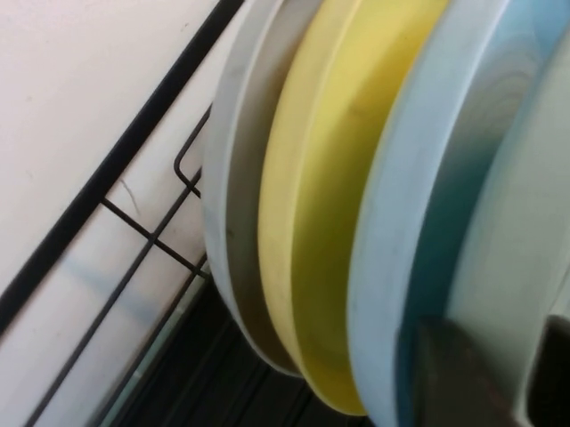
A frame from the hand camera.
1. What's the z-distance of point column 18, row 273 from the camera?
31.0 centimeters
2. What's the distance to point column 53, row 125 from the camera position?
29.1 centimeters
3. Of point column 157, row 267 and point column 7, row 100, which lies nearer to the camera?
Point column 7, row 100
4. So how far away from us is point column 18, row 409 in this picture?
35.7 centimeters
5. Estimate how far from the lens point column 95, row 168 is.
31.8 centimeters
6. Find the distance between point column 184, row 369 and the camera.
38.0 centimeters
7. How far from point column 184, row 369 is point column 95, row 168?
15.4 centimeters
